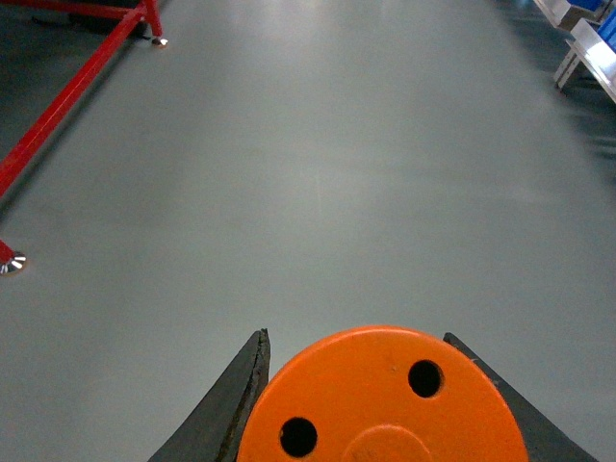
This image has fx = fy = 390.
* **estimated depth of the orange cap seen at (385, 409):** 62 millimeters.
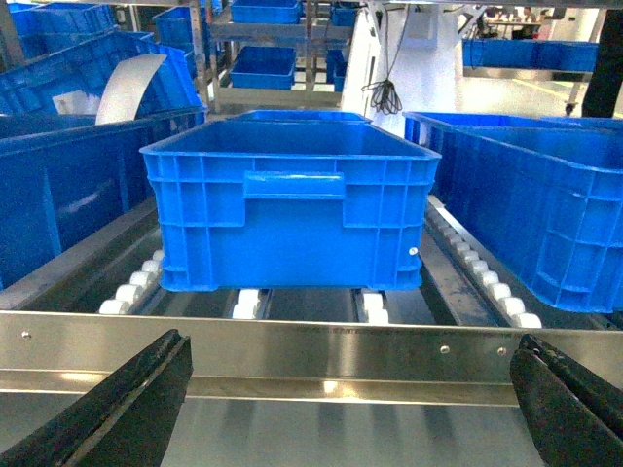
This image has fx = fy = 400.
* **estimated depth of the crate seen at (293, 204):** 423 millimeters.
